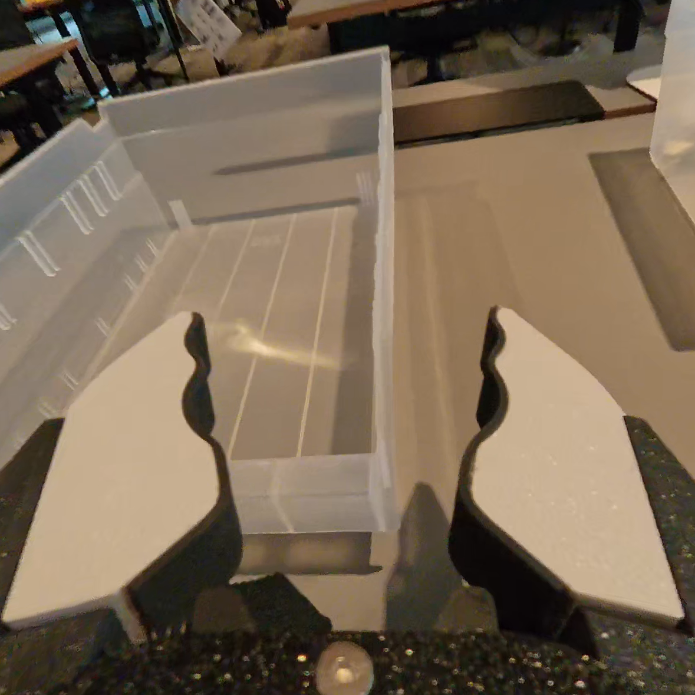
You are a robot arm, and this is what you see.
Using depth, how far is the point at column 629, row 428 from the point at column 255, row 516? [centimetres] Answer in JSON. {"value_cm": 11.5}
distance from camera to the point at column 629, row 428? [centimetres] Answer in JSON. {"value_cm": 8.4}
distance camera the point at column 615, row 91
[centimetres] Answer in JSON. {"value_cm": 45.1}
Estimate the camera's range to the point at column 344, row 111. [centimetres] Answer in JSON. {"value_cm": 33.2}
10 cm — is the point at column 25, row 411 closer than that to the camera? Answer in JSON. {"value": false}
At what distance from the camera does the point at column 255, row 516 appear? [centimetres] Answer in JSON. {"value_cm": 15.6}
